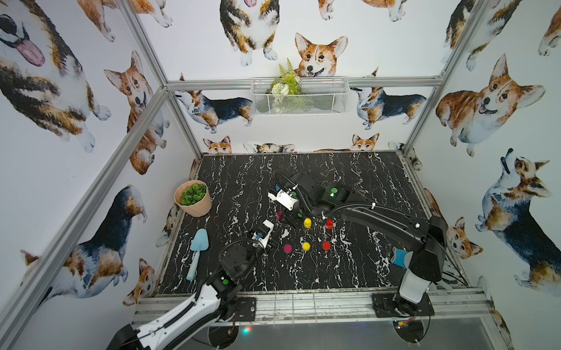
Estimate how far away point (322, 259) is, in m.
0.864
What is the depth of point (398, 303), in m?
0.687
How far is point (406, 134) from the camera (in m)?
1.195
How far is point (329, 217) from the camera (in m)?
0.526
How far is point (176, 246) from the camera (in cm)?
90.7
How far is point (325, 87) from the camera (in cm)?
93.7
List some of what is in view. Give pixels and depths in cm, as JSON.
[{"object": "aluminium front rail", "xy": [357, 310], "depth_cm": 75.6}, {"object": "green moss plant", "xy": [194, 192], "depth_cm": 92.7}, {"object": "beige paper plant pot", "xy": [197, 209], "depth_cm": 90.5}, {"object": "green fern plant", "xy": [288, 83], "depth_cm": 83.9}, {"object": "white wire mesh basket", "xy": [329, 95], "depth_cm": 86.3}]
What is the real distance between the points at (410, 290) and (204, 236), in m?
0.766
